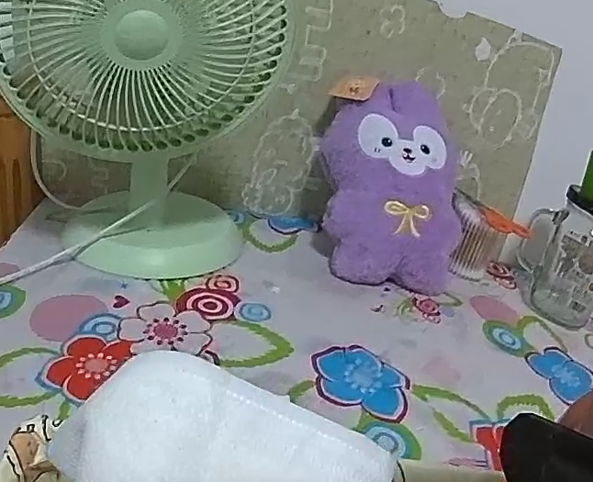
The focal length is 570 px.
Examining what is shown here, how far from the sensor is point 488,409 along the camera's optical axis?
1.318ft

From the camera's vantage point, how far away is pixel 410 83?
599mm

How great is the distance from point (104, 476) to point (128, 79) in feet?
1.06

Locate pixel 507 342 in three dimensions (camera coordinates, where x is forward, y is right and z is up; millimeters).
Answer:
(502, 200, -83)

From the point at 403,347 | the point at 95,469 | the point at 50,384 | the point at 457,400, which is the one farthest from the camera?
the point at 403,347

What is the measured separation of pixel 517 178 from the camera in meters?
0.66

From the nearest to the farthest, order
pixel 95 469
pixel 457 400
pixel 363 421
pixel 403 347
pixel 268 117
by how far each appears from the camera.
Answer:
1. pixel 95 469
2. pixel 363 421
3. pixel 457 400
4. pixel 403 347
5. pixel 268 117

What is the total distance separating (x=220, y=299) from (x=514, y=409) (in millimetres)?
254

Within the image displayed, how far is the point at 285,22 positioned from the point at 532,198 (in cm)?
41.4

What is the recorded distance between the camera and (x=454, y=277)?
0.61 metres

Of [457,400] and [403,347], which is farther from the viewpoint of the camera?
[403,347]

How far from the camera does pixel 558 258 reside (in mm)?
554

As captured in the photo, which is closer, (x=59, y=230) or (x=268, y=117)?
(x=59, y=230)

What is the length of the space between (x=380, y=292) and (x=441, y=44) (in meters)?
0.29

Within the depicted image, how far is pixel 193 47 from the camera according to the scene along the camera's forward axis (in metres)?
0.37

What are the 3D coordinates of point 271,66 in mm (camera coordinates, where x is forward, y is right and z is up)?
(413, -14, 133)

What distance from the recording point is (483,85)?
0.61 m

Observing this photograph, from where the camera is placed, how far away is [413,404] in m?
0.39

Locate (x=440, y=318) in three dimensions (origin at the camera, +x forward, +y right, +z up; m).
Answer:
(0.514, 0.134, -0.066)

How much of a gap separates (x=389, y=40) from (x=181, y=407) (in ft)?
1.85

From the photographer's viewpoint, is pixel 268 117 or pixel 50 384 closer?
pixel 50 384

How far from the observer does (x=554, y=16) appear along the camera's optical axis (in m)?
0.58

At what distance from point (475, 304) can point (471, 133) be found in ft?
0.67
